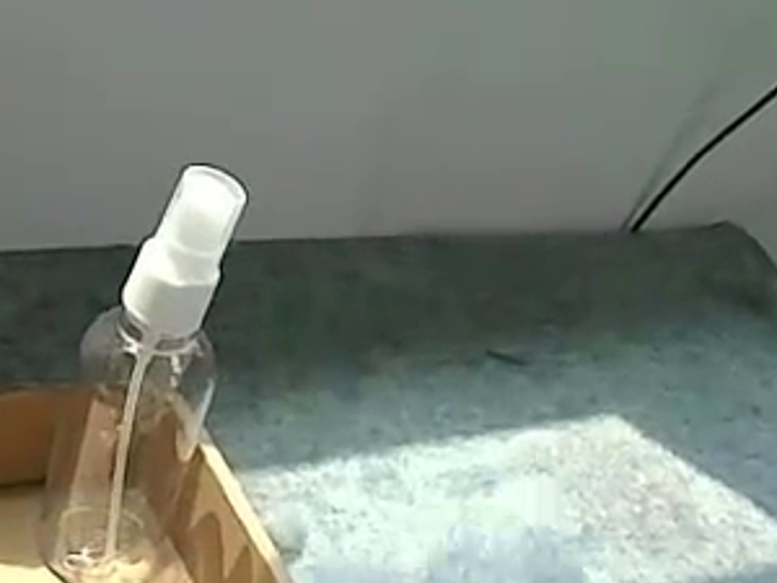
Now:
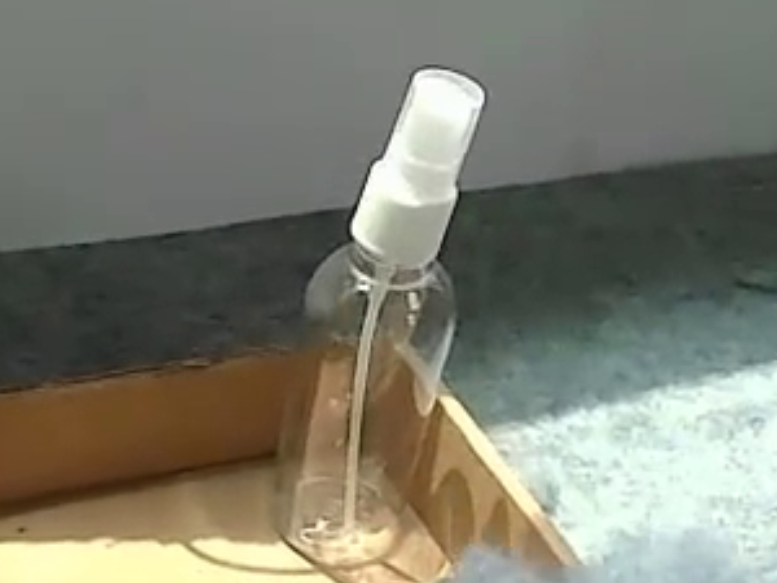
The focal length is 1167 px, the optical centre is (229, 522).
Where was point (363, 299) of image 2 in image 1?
[131, 359]
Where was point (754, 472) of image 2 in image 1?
[480, 529]
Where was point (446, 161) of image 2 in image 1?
[209, 249]
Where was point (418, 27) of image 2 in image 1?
[217, 88]
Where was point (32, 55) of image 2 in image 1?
out of view
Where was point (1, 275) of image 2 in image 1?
out of view
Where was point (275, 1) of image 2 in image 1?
[82, 48]
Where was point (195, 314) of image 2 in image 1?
out of view
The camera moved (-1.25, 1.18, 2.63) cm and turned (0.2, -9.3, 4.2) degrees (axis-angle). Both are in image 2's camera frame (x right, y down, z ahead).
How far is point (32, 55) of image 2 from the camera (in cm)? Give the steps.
Match in image 1: out of view, so can't triangulate
Depth by eye ≈ 40.4 cm
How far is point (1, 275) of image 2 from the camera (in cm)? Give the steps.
Match in image 1: out of view, so can't triangulate
Depth by eye ≈ 44.3 cm
